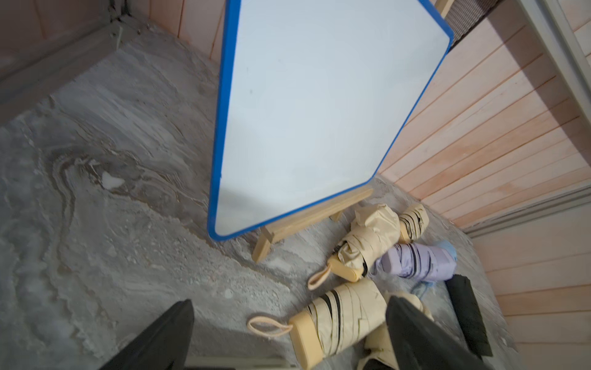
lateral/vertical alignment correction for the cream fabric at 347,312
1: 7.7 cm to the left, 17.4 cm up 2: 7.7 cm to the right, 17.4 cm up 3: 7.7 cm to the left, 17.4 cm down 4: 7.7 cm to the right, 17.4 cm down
4
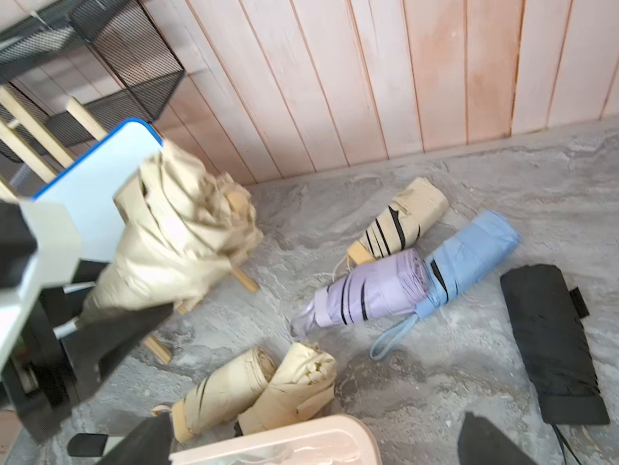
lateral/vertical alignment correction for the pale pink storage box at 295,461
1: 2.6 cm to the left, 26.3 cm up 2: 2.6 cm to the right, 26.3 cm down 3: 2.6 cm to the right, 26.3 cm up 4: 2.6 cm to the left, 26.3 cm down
4
